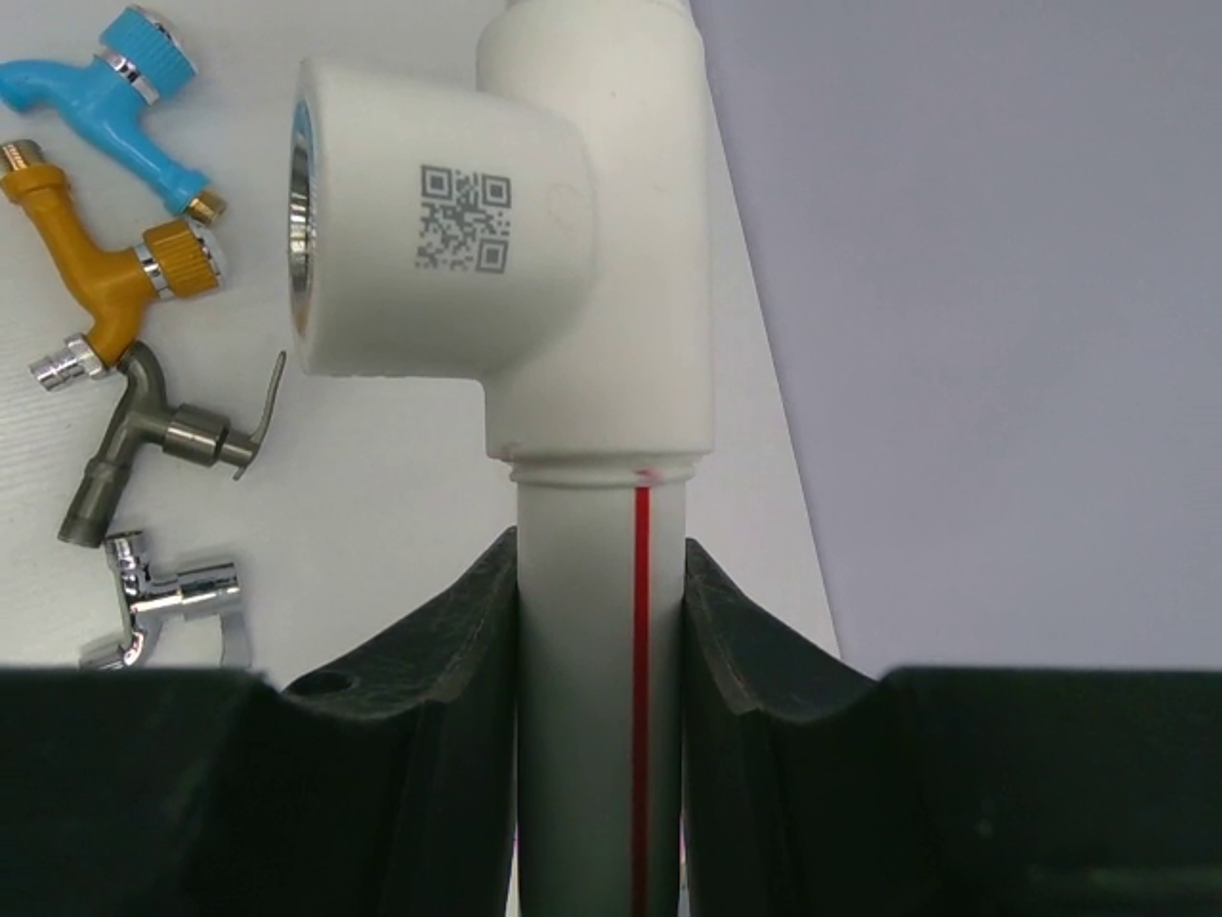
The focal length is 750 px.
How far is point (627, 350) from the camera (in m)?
0.10
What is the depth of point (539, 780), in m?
0.11
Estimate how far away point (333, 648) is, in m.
0.46
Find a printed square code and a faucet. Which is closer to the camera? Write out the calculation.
Printed square code: at (464, 218), depth ~ 8.3 cm
Faucet: at (142, 65), depth ~ 36.9 cm
Compare the depths: 8.3 < 36.9
Closer: printed square code
